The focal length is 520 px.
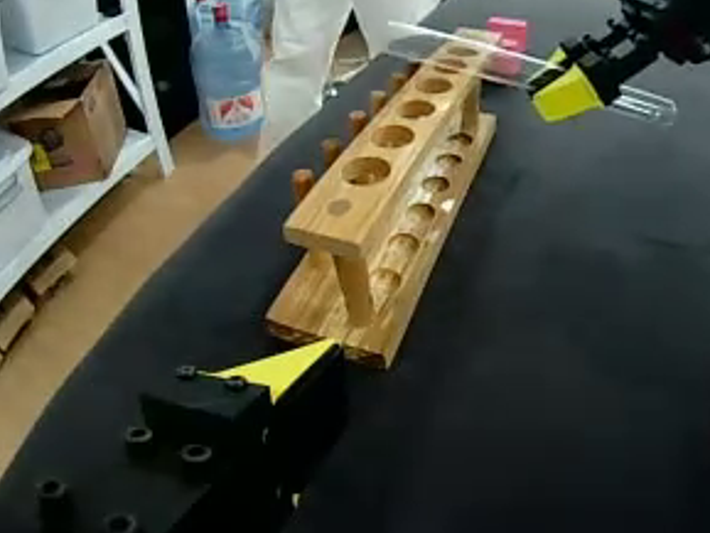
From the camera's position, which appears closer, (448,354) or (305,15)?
(448,354)

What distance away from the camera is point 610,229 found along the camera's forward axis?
30.6 centimetres

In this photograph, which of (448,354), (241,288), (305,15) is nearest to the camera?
(448,354)

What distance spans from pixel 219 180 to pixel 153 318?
1.503 m

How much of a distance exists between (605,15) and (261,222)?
0.606m

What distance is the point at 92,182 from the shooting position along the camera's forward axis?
1492mm

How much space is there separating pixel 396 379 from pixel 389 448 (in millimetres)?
38

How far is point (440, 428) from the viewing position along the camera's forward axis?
22.8 cm

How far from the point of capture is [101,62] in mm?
1456

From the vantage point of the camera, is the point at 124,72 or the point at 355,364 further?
the point at 124,72

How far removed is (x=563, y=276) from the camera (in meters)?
0.283

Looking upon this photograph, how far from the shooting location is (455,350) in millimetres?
259

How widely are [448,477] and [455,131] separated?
258 millimetres

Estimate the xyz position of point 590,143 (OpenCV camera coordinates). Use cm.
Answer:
(19.0, -9.8, 37.9)

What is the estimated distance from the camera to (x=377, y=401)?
243 mm

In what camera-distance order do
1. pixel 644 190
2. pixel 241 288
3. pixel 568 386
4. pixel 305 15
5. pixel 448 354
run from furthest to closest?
pixel 305 15, pixel 644 190, pixel 241 288, pixel 448 354, pixel 568 386

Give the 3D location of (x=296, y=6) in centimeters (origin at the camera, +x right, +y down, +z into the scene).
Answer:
(-14.6, -50.3, 94.8)

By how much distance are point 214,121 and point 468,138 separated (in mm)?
1640

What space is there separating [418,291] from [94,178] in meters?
1.503

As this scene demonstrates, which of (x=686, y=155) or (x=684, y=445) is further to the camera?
(x=686, y=155)

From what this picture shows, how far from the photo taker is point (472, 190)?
35.0 centimetres

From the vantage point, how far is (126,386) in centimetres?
25.6

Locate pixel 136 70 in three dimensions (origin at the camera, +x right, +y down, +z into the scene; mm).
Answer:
(-747, -563, 1491)
